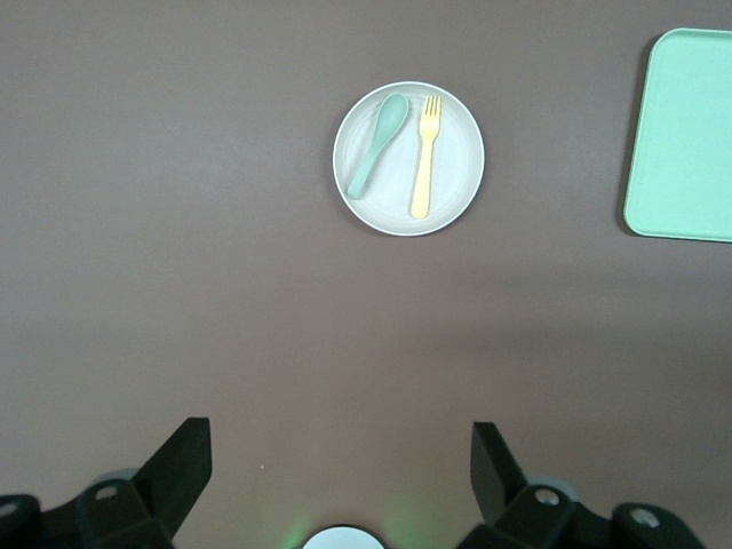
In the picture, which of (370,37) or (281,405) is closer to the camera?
(370,37)

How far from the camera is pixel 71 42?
591 mm

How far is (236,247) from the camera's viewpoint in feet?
2.074

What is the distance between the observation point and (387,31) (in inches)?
22.99

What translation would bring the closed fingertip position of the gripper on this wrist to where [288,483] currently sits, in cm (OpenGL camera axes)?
(-11.6, -25.7, -52.6)

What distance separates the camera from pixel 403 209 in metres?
0.616

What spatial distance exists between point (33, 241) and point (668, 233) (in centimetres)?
90.4

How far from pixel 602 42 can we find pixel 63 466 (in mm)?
1001

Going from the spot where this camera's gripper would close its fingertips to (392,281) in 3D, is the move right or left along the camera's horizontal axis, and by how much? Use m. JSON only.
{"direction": "right", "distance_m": 0.044}

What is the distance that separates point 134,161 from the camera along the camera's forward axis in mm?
615

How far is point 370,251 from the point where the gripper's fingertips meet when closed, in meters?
0.478

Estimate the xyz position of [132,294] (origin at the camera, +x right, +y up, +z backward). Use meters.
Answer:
(-0.348, -0.022, -0.645)

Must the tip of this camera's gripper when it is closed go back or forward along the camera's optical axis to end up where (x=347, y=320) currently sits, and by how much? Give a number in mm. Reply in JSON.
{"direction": "forward", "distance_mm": 482}

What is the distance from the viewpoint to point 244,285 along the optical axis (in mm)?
641

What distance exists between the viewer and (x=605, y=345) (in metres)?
0.646

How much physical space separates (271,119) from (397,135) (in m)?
0.173

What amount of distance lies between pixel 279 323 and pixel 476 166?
0.354 m

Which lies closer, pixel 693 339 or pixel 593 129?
pixel 593 129

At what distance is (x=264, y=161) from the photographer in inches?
24.12

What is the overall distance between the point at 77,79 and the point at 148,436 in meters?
0.525

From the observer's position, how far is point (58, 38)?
590 mm

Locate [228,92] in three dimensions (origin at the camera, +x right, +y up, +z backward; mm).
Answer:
(-192, 254, -598)

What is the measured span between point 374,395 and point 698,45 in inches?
25.35

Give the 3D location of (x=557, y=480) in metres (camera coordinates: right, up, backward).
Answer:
(0.291, -0.312, -0.681)
